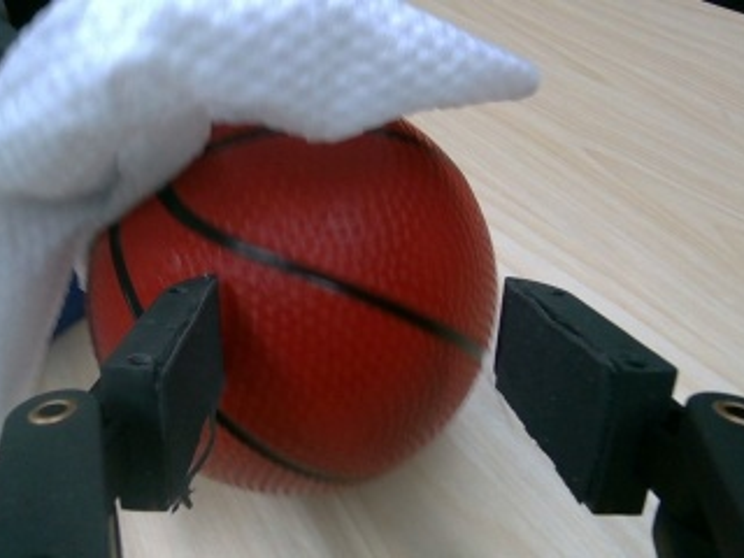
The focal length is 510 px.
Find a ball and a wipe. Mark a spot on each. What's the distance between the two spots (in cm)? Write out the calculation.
Ball: at (312, 289), depth ~ 9.4 cm
Wipe: at (173, 80), depth ~ 9.3 cm
Offset in the image plane ~ 4.6 cm
Depth offset = 9.4 - 9.3 = 0.1 cm
Total distance = sqrt(offset in the image plane**2 + depth offset**2) = sqrt(4.6**2 + 0.1**2) = 4.6 cm
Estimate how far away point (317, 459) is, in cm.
12.2
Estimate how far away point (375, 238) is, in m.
0.10
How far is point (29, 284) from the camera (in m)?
0.12
